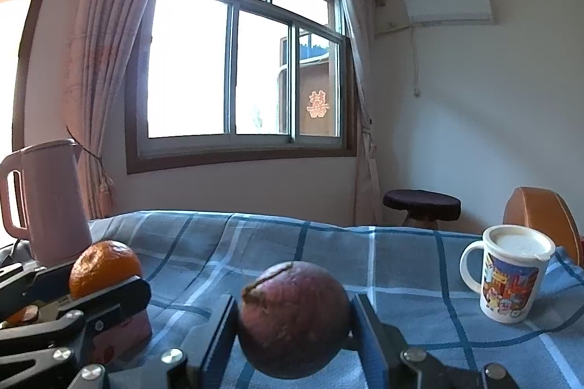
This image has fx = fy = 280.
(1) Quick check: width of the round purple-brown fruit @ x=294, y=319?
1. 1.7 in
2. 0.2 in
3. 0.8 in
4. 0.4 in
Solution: 1.
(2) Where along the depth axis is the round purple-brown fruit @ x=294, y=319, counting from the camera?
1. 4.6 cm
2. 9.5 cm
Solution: 2.
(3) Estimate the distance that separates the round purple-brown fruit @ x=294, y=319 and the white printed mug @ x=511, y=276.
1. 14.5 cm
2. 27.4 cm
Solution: 2.
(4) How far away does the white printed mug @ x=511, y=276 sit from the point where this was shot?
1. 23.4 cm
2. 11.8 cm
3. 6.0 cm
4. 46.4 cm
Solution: 1.
